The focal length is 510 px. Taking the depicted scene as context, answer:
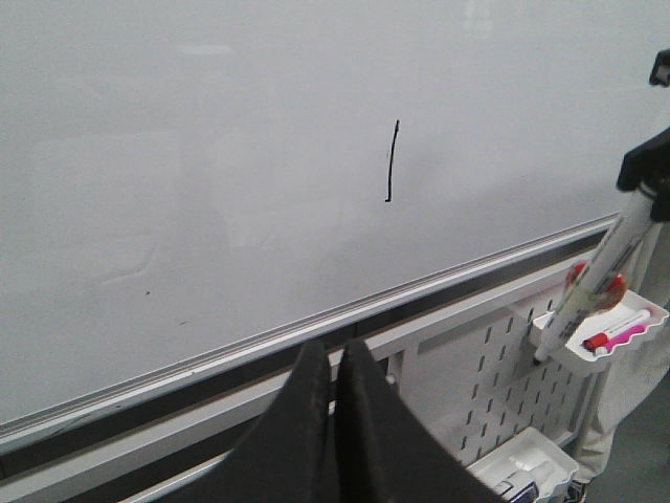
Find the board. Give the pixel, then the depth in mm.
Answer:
(210, 157), 309 mm

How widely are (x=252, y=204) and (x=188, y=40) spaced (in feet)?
0.352

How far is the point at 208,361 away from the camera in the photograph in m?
0.368

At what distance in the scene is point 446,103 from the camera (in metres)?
0.408

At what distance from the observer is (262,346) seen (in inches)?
15.24

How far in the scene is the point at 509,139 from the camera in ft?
1.555

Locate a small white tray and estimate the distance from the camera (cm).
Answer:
(602,340), 64.2 cm

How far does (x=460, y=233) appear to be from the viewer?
1.591ft

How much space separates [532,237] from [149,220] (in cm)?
42.0

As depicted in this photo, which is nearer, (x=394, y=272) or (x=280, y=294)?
(x=280, y=294)

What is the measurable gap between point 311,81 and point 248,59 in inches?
1.80

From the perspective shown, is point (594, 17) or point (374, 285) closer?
point (374, 285)

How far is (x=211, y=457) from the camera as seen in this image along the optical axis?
0.413 meters

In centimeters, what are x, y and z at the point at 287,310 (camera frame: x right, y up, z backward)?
(-3.7, -6.1, -39.3)

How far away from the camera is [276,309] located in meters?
0.386

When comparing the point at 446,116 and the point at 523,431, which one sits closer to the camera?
the point at 446,116

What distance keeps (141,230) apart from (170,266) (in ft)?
0.103

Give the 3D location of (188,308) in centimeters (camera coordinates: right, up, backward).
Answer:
(-9.7, -5.1, -34.1)

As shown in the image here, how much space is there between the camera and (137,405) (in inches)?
13.49
